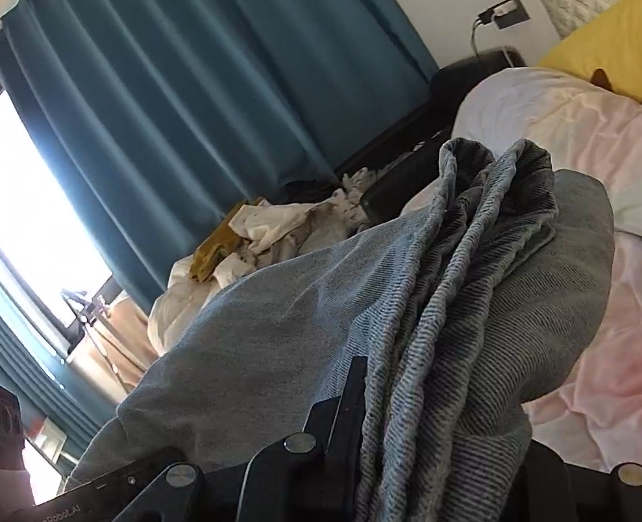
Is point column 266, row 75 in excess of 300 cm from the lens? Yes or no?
no
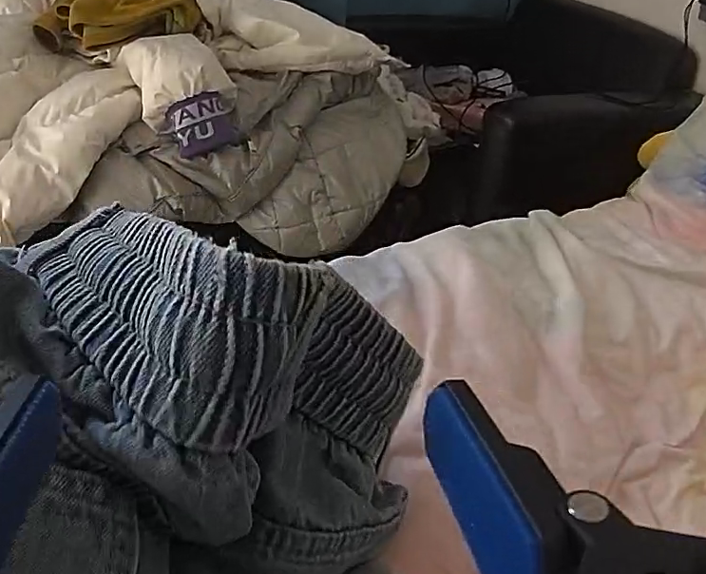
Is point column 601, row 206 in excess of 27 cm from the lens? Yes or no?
yes
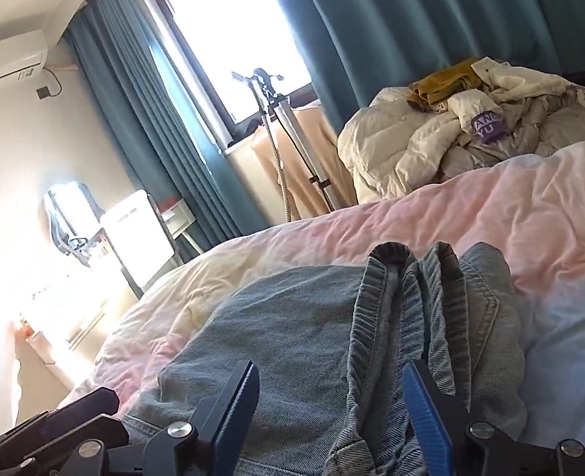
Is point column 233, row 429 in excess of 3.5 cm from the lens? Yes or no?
yes
